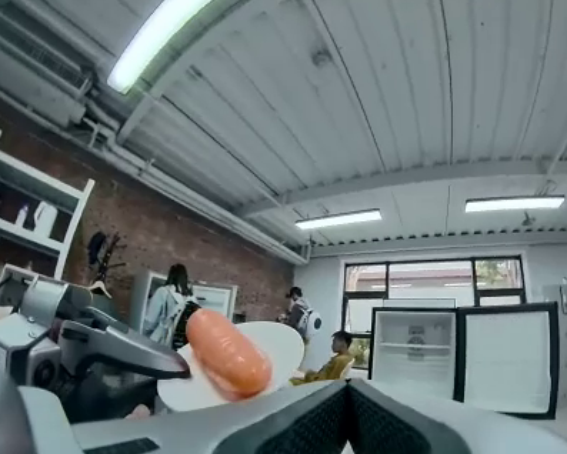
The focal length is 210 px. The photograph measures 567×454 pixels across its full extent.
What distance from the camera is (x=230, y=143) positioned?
2511 mm

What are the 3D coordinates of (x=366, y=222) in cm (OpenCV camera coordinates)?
(136.2, -11.7, 344.6)

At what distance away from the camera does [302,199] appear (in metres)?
2.892

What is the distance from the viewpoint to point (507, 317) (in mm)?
474

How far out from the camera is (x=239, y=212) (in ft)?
12.015

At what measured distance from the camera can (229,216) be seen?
3.235m

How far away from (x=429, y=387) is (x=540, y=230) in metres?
4.017

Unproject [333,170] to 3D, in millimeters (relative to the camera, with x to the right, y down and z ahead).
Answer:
(569, -686, 2553)

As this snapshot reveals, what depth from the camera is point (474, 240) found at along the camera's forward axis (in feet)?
9.238

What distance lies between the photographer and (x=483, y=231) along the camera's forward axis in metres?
2.737

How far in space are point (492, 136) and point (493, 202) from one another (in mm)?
704

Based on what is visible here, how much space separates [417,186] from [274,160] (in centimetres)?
165.3

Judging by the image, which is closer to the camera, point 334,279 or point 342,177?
point 342,177

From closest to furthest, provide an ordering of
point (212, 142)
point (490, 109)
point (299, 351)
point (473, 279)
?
1. point (299, 351)
2. point (490, 109)
3. point (212, 142)
4. point (473, 279)

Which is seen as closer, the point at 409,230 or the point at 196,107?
the point at 196,107

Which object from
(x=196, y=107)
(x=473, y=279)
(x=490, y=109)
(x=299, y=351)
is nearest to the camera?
(x=299, y=351)

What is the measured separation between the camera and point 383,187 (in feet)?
7.372

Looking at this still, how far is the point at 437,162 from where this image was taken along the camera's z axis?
1945 millimetres

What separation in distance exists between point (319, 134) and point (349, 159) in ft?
1.447

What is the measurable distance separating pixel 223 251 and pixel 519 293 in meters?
5.163

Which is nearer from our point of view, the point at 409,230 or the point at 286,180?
the point at 286,180

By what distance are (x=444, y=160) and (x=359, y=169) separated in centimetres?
96.5

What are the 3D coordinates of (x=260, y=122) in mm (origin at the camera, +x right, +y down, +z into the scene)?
(-254, -1034, 2168)
